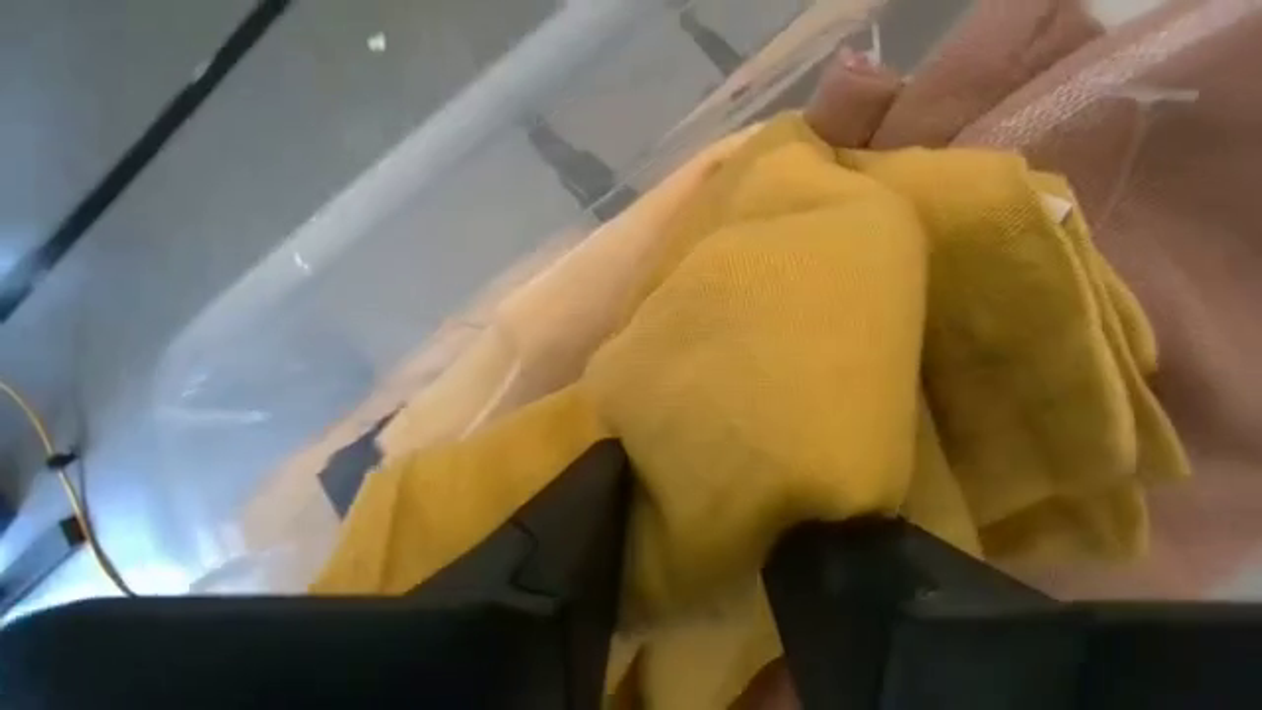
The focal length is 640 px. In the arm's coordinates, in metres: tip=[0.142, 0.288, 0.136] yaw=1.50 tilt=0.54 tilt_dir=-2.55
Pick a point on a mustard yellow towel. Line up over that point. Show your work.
Mustard yellow towel: at (691, 501)
Spot straight below the gripper: (695, 473)
Offset right in the picture ~ 0.006 m
Offset up in the picture ~ -0.002 m
Picture right, in the arm's axes = (cos(yaw), sin(yaw)) = (cos(1.50), sin(1.50)) = (0.071, 0.997)
Picture up, in the arm's axes = (-sin(yaw), cos(yaw)) = (-0.997, 0.071)
Move = offset right * picture right + offset up * picture up = 0.006 * (0.071, 0.997) + (-0.002) * (-0.997, 0.071) = (0.002, 0.006) m
New position = tip + move = (0.142, 0.288) + (0.002, 0.006) = (0.144, 0.294) m
Distance to move = sqrt(0.002**2 + 0.006**2) = 0.006 m
Lined up to begin with (within 0.02 m)? 0.006 < 0.02, so yes
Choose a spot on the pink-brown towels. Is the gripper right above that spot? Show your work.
Pink-brown towels: at (1105, 99)
Spot straight below the gripper: (695, 473)
Offset right in the picture ~ 0.070 m
Offset up in the picture ~ 0.065 m
Picture right, in the arm's axes = (cos(yaw), sin(yaw)) = (cos(1.50), sin(1.50)) = (0.071, 0.997)
Picture up, in the arm's axes = (-sin(yaw), cos(yaw)) = (-0.997, 0.071)
Move = offset right * picture right + offset up * picture up = 0.070 * (0.071, 0.997) + 0.065 * (-0.997, 0.071) = (-0.060, 0.074) m
New position = tip + move = (0.142, 0.288) + (-0.060, 0.074) = (0.082, 0.362) m
Distance to move = sqrt((-0.060)**2 + 0.074**2) = 0.095 m
Lined up (within 0.02 m)? 0.095 >= 0.02, so no
